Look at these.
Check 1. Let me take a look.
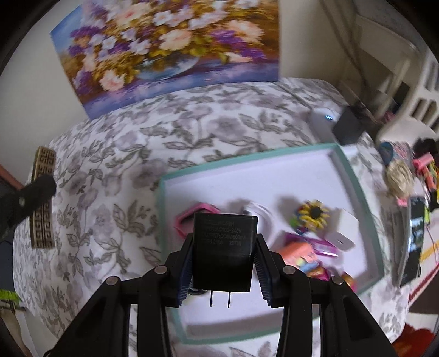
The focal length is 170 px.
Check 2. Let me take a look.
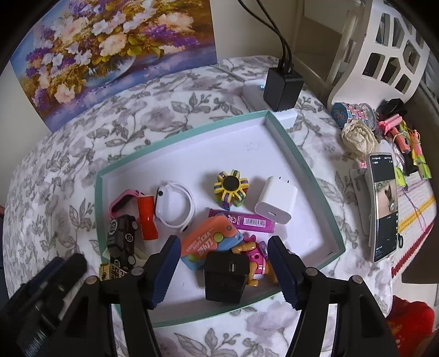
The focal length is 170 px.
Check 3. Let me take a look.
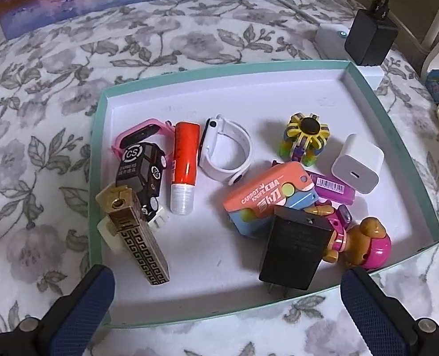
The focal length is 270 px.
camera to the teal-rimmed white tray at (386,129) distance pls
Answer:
25.1 centimeters
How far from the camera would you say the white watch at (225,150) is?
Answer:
25.8 centimeters
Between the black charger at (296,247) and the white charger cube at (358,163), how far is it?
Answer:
9.6 centimeters
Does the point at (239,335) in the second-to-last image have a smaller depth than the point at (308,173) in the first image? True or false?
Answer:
true
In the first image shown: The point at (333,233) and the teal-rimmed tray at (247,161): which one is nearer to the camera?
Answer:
the point at (333,233)
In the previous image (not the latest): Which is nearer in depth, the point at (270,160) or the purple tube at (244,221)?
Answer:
the purple tube at (244,221)
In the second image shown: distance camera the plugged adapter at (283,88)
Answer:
18.8 centimeters
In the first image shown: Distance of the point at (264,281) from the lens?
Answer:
8.0 centimeters
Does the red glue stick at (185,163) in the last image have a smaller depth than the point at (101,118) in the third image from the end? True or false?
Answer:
true
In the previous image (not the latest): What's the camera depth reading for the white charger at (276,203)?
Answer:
17.6 centimeters
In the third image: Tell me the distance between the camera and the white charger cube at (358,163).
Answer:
20.9 centimeters
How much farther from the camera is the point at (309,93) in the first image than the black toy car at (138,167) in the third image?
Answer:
14.7 centimeters
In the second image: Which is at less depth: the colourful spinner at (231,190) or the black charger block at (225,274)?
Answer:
the black charger block
